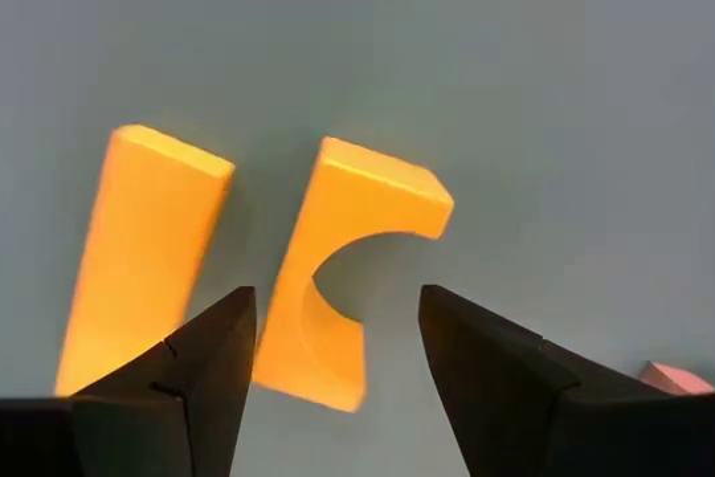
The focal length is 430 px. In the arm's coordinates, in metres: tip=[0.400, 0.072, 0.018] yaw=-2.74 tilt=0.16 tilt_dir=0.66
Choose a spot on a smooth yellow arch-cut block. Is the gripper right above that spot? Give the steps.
Smooth yellow arch-cut block: pixel (302, 252)
Going straight down, the gripper lands at: (353, 270)
Offset right in the picture ≈ -0.011 m
Offset up in the picture ≈ 0.019 m
Picture right, in the arm's axes = (cos(yaw), sin(yaw)) = (cos(-2.74), sin(-2.74)) = (-0.920, -0.391)
Picture up, in the arm's axes = (-sin(yaw), cos(yaw)) = (0.391, -0.920)
Move = offset right × picture right + offset up × picture up = -0.011 × (-0.920, -0.391) + 0.019 × (0.391, -0.920) = (0.018, -0.013) m
New position = tip + move = (0.400, 0.072) + (0.018, -0.013) = (0.418, 0.059) m
Distance to move = √(0.018² + (-0.013)²) = 0.022 m
Lined up (within 0.02 m)? 0.022 ≥ 0.02, so no
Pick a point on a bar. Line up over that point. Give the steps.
Bar: pixel (139, 259)
Going straight down, the gripper lands at: (353, 270)
Offset right in the picture ≈ -0.057 m
Offset up in the picture ≈ 0.009 m
Picture right, in the arm's axes = (cos(yaw), sin(yaw)) = (cos(-2.74), sin(-2.74)) = (-0.920, -0.391)
Picture up, in the arm's axes = (-sin(yaw), cos(yaw)) = (0.391, -0.920)
Move = offset right × picture right + offset up × picture up = -0.057 × (-0.920, -0.391) + 0.009 × (0.391, -0.920) = (0.056, 0.014) m
New position = tip + move = (0.400, 0.072) + (0.056, 0.014) = (0.456, 0.086) m
Distance to move = √(0.056² + 0.014²) = 0.058 m
Lined up before the move (within 0.02 m)? 0.058 ≥ 0.02, so no
